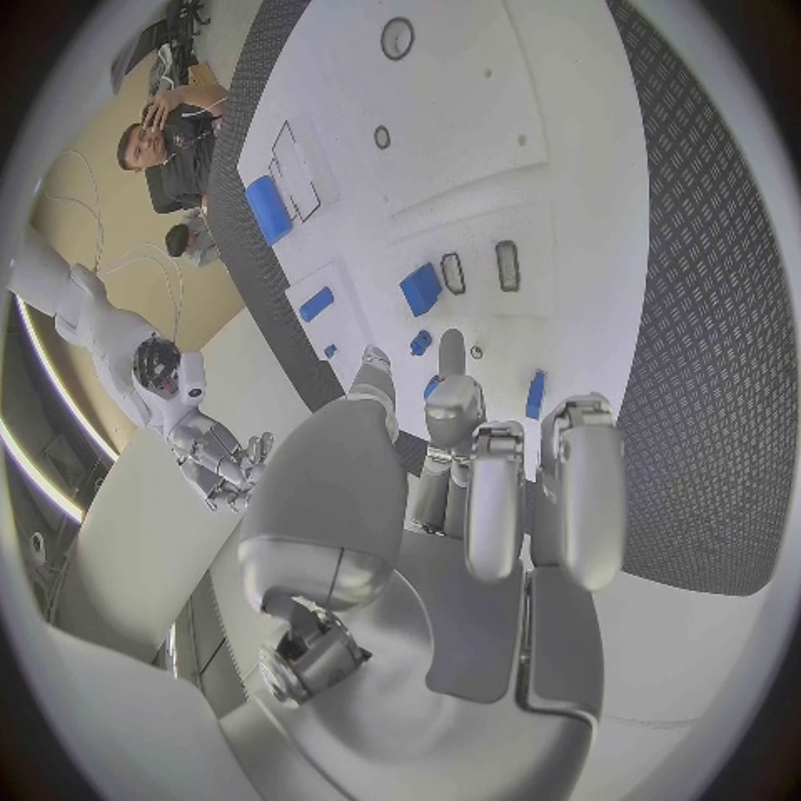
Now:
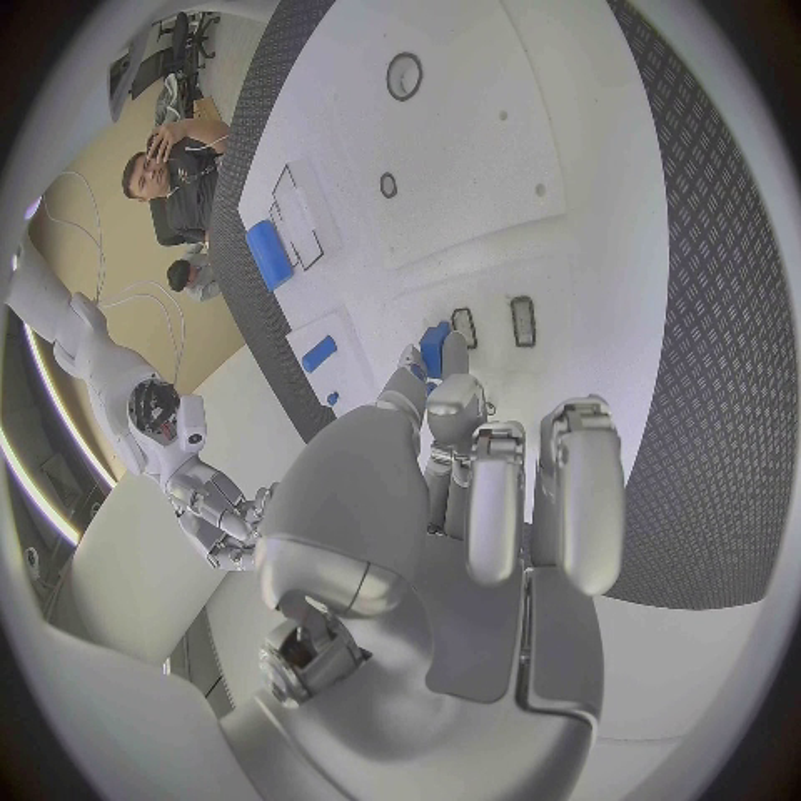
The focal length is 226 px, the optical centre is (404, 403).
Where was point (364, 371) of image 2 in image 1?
[359, 319]
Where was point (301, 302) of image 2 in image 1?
[299, 255]
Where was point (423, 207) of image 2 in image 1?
[414, 158]
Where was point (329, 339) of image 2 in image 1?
[326, 290]
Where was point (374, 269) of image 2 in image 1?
[369, 218]
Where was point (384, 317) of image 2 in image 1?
[378, 265]
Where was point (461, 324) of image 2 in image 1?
[450, 270]
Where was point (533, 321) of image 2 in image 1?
[516, 265]
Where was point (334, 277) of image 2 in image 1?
[331, 228]
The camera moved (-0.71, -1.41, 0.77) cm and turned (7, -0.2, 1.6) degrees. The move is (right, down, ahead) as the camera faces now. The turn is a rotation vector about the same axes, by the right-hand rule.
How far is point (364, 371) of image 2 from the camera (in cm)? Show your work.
In image 1: (359, 319)
Lens distortion: too large to triangulate
Estimated depth ≈ 21.9 cm
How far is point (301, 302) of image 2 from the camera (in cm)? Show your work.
In image 1: (299, 255)
Lens distortion: too large to triangulate
Estimated depth ≈ 23.8 cm
